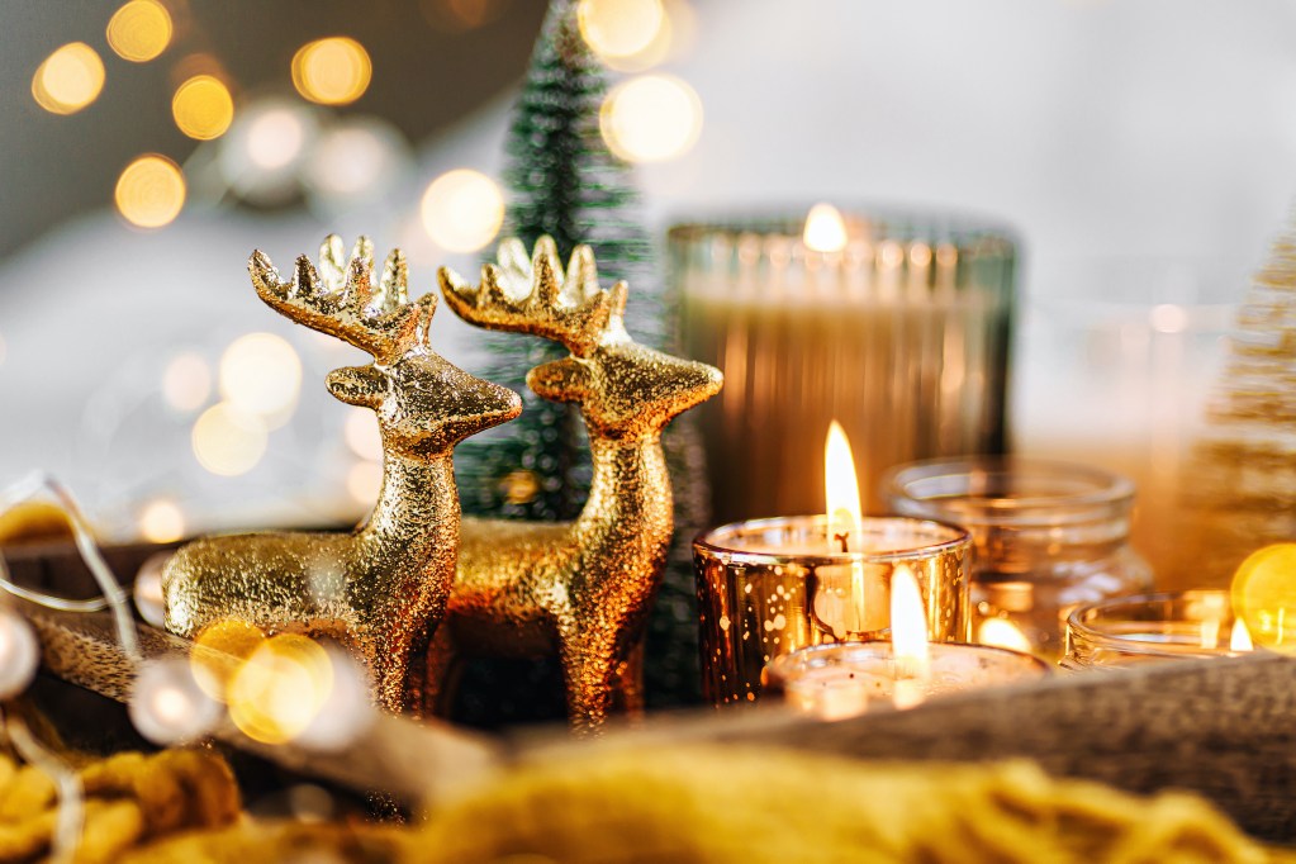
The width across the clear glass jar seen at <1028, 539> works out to 6.2 centimeters.
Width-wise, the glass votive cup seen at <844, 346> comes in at 8.4 centimeters.
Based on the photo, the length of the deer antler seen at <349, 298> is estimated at 3.6 centimeters.
